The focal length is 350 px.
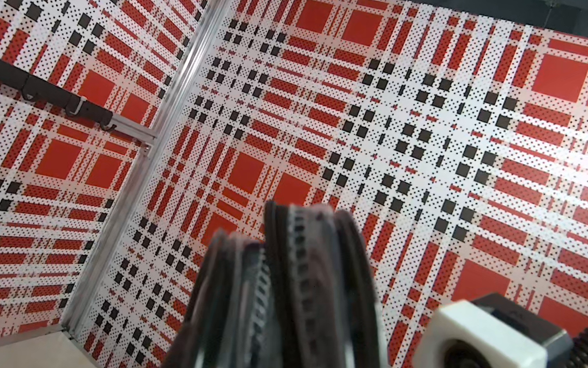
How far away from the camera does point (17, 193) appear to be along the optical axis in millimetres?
597

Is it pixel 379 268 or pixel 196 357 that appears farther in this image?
pixel 379 268

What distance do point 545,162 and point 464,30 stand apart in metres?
0.265

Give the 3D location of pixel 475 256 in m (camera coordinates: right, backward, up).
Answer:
(0.301, -0.644, -0.109)

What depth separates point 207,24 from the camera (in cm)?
82.6

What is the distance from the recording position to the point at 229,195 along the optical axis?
781 mm

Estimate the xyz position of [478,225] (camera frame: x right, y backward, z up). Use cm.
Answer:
(31.0, -64.8, -6.1)

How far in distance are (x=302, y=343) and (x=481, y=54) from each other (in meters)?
0.746

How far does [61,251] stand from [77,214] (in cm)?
8.3

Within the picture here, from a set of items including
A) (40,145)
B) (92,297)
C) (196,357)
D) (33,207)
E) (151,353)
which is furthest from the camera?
(92,297)

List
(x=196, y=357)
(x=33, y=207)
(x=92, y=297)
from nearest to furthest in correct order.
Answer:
(x=196, y=357), (x=33, y=207), (x=92, y=297)

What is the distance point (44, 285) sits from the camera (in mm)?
736

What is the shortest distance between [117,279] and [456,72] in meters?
0.855

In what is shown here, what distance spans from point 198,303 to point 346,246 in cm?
3.6

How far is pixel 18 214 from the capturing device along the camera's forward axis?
0.618 meters

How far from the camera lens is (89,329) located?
0.826 m

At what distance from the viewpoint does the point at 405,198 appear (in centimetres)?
68.3

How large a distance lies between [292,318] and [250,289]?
0.035 ft

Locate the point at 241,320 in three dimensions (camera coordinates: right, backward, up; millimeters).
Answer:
(-11, -76, -26)

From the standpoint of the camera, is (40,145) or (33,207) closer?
(40,145)

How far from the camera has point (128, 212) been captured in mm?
832

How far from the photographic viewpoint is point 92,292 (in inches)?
32.49

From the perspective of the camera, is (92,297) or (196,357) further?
(92,297)
